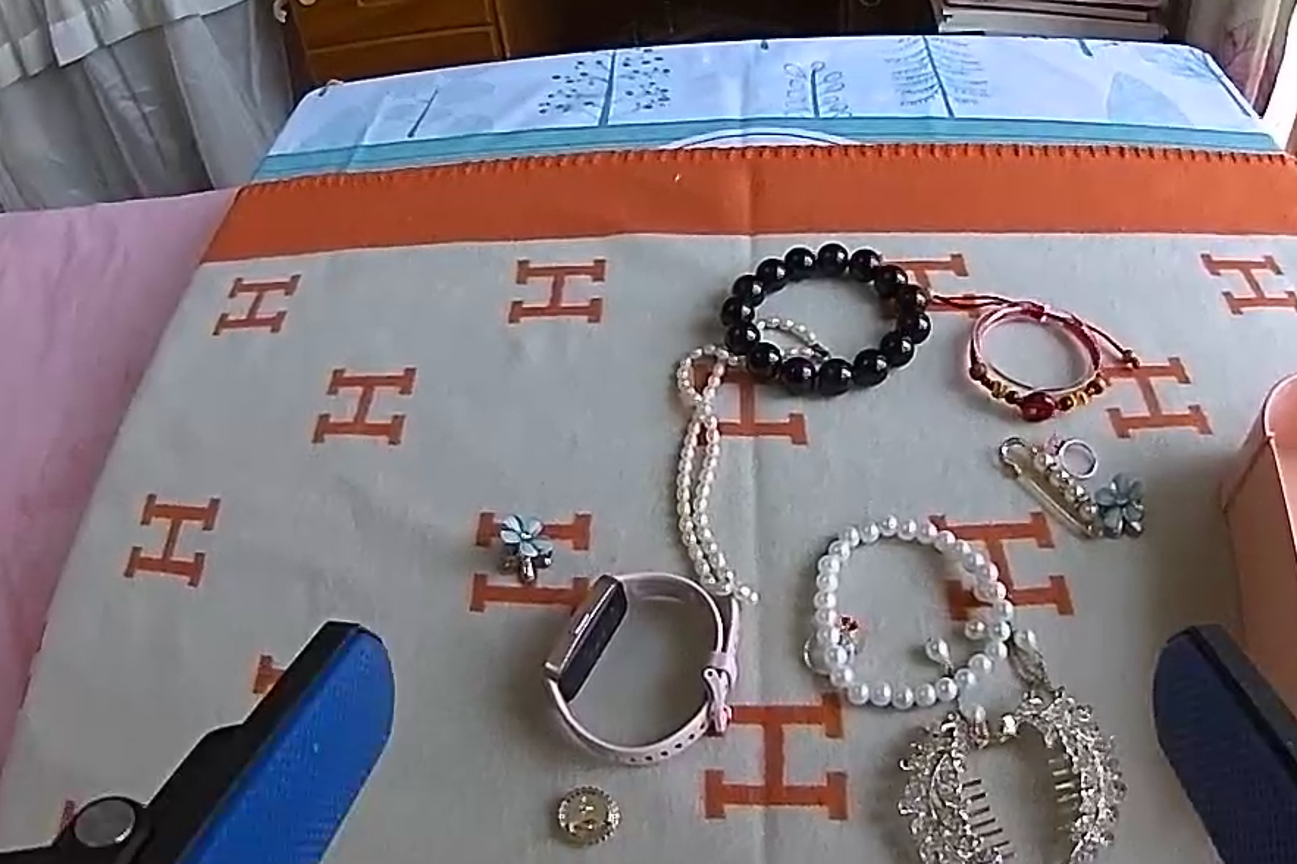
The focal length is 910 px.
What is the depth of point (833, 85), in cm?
54.6
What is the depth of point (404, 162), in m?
0.513
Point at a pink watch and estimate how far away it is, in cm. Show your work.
Pixel: (610, 603)
Edges: (544, 669), (736, 669)
Apparent size = 736 - 544 = 192 px
True size ≈ 6.2 cm
Distance from the camera = focal length × true size / apparent size = 910 × 6.2 / 192 = 29.4 cm
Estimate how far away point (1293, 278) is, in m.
0.416
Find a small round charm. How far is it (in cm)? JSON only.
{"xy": [586, 816], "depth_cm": 25.8}
